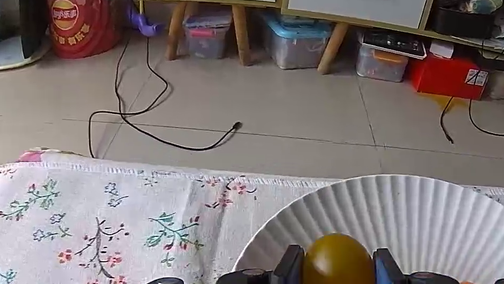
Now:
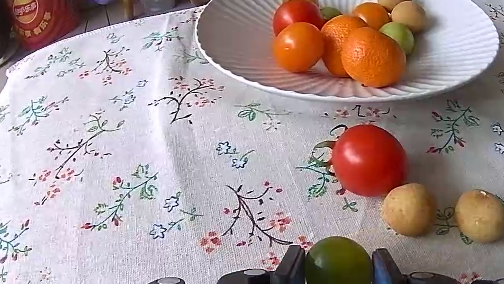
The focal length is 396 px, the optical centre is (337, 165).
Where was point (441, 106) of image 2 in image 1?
out of view
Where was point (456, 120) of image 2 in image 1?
out of view
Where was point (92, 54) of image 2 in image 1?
[82, 215]
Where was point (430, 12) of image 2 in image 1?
out of view
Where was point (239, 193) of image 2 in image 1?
out of view
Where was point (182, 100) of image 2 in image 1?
out of view
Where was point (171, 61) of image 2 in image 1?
out of view
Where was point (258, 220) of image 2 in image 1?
out of view
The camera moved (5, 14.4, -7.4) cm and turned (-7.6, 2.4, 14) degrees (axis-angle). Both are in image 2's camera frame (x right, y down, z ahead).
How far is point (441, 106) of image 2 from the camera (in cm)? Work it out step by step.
Same point in image 1: out of view, so can't triangulate
Depth: about 24.8 cm
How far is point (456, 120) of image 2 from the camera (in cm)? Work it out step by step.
Same point in image 1: out of view, so can't triangulate
Depth: about 23.9 cm
